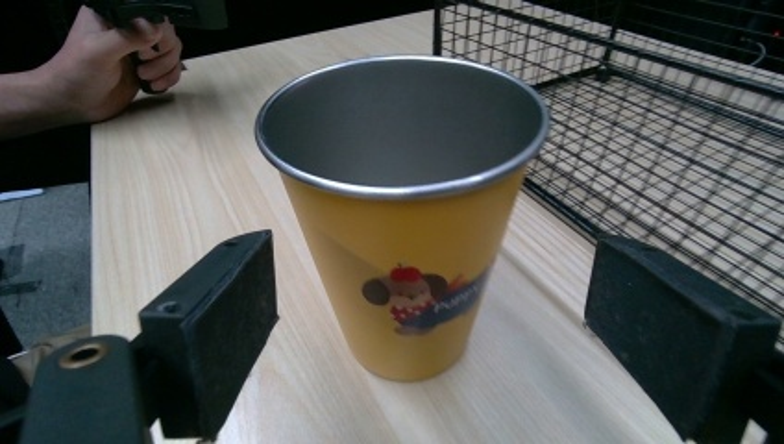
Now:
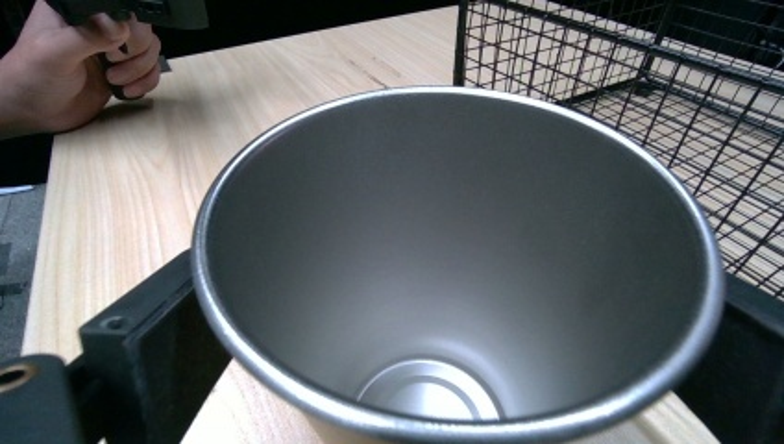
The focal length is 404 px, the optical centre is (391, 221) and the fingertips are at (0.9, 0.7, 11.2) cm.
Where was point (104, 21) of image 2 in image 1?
[142, 24]
